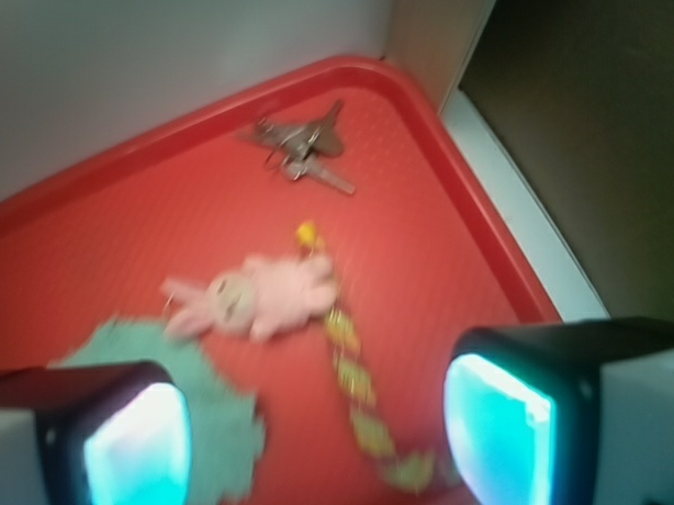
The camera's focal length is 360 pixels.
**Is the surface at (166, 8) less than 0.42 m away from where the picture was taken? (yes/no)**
Yes

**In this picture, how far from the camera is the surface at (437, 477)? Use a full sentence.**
From where the picture was taken, the surface at (437, 477) is about 201 mm away.

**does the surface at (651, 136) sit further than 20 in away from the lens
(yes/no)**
No

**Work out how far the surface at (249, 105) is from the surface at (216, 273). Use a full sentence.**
The vector from the surface at (249, 105) to the surface at (216, 273) has a length of 127 mm.

